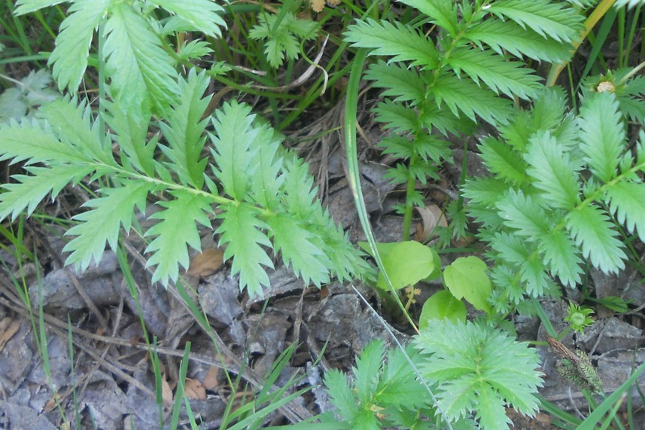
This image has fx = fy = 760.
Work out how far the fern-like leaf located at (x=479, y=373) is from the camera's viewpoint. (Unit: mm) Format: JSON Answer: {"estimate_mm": 287}
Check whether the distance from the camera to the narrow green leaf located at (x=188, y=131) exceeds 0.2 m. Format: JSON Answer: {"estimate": true}
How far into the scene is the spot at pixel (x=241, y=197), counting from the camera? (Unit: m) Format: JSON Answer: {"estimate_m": 0.29}
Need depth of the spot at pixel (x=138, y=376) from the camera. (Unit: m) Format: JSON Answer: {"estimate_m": 0.38}
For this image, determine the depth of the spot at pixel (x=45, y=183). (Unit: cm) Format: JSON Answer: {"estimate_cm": 27}
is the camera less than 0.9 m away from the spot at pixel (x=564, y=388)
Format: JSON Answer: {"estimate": true}
